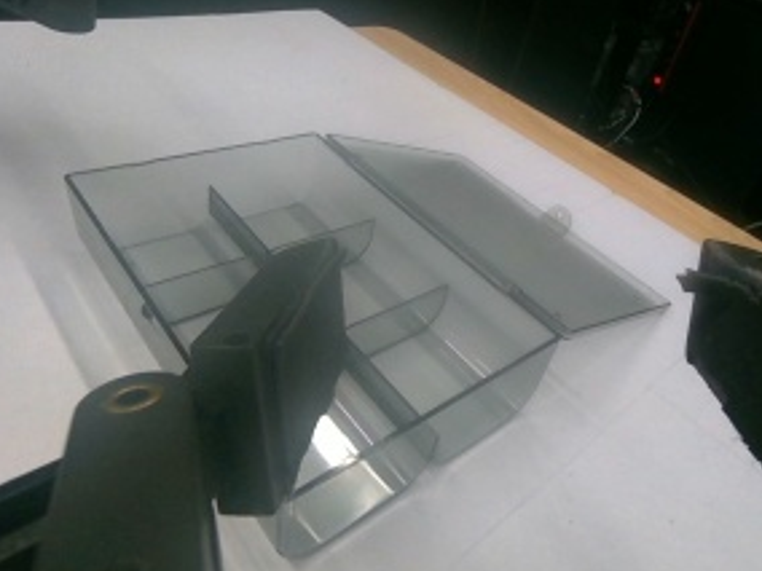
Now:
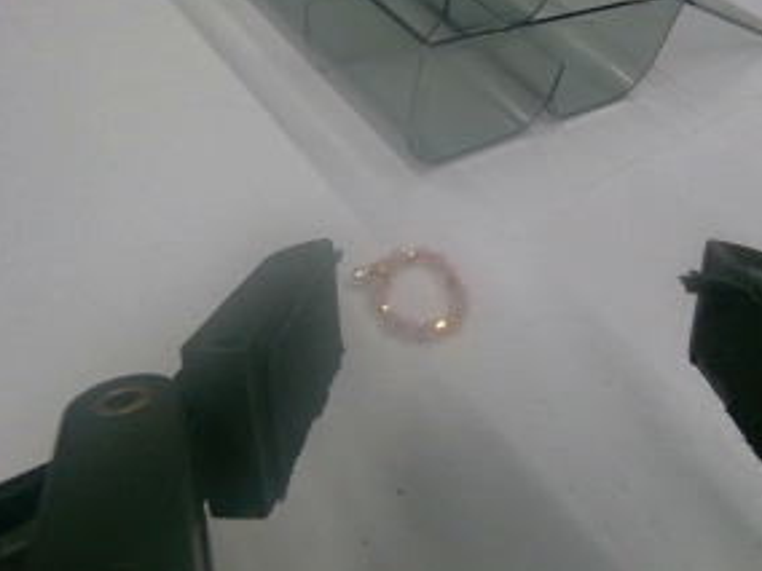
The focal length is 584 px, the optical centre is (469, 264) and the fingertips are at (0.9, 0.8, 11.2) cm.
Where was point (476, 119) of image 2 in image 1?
[353, 499]
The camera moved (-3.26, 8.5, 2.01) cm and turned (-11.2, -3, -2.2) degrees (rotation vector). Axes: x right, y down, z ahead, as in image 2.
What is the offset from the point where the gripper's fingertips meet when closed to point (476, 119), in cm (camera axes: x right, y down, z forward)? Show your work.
Match in image 1: (353, 499)
Lens distortion: small
Without the rotation = (353, 499) rotated by (11.2, 3, 2.2) degrees = (384, 369)
Disparity in y = 369 - 119 = 250 px
Pixels from centre = 369 - 264 = 105 px
Depth = (focal length × move down - pixels from centre × move ahead) / disparity = (584 × 8.5 - 105 × 2.01) / 250 = (4964 - 211.05) / 250 = 4752.95 / 250 = 19.0 cm
Right of the camera = (x - centre x) × depth / focal length = (476 - 469) × 19.0 / 584 = 0.2 cm
Down from the camera = (y - centre y) × depth / focal length = (119 - 264) × 19.0 / 584 = -4.7 cm
Offset = (right, down, depth) - fingertips = (0.2, -4.7, 19.0) - (0.9, 0.8, 11.2) = (-0.7, -5.5, 7.8) cm
Between the fingers? no
